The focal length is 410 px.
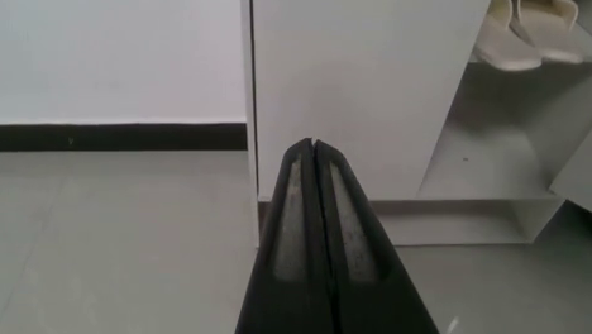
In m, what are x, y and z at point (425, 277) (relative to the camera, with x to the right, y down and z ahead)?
(0.222, 0.190, 0.722)

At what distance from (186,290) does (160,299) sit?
44mm

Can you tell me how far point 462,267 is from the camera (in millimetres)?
746

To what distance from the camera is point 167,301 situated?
66.7 centimetres

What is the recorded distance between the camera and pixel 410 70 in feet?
1.59

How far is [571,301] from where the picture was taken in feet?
2.36

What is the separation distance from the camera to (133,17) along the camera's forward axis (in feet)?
2.30

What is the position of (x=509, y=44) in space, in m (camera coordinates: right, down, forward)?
(0.280, -0.160, 0.560)

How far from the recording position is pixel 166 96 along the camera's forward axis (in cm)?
81.4

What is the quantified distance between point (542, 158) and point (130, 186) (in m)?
0.76

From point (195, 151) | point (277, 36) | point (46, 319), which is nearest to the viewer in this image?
point (277, 36)

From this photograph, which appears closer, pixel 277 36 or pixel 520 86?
pixel 277 36

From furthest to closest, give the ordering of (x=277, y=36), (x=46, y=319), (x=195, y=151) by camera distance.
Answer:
(x=195, y=151)
(x=46, y=319)
(x=277, y=36)

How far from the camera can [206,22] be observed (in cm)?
71.4

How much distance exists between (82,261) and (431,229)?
24.63 inches

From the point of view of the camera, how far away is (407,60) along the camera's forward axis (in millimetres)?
475

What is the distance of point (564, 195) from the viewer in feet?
2.18

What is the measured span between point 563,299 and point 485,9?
0.55 metres

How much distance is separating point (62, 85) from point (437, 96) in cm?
67.7

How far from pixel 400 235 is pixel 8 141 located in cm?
81.7

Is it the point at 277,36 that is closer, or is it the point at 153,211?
the point at 277,36

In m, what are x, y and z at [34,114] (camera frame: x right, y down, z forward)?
(-0.528, -0.106, 0.822)
